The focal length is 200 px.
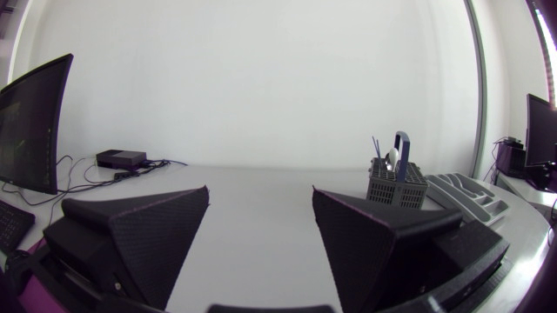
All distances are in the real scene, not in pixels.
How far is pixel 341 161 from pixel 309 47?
1.660 feet

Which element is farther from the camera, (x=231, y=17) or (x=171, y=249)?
(x=231, y=17)

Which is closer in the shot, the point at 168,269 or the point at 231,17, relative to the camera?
the point at 168,269

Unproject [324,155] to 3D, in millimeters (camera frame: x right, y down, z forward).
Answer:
(229, 57, 818)

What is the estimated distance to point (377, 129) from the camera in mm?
804

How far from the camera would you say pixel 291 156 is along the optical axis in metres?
0.816

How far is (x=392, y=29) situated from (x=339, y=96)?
48.1 cm

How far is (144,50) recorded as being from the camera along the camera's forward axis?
27.99 inches

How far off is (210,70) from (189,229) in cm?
77.2

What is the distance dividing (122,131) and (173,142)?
311 millimetres

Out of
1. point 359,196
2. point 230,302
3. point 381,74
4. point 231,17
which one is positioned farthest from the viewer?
point 381,74

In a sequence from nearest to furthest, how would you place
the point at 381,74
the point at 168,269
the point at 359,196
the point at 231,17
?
the point at 168,269, the point at 359,196, the point at 231,17, the point at 381,74

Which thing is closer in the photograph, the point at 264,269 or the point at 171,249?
the point at 171,249

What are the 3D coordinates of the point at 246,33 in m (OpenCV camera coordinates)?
(-0.097, -0.444, 0.718)

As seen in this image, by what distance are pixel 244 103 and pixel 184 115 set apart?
0.263 m

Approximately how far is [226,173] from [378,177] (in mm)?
539

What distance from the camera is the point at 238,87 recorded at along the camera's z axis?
760mm

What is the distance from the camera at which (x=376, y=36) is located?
0.725 metres

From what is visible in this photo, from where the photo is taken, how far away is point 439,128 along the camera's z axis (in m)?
0.811

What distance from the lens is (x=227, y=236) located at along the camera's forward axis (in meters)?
0.360

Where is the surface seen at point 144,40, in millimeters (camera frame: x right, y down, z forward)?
(-590, -478, 701)

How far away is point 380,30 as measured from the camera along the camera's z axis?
719 millimetres

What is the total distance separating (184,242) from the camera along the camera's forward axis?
7.3 cm
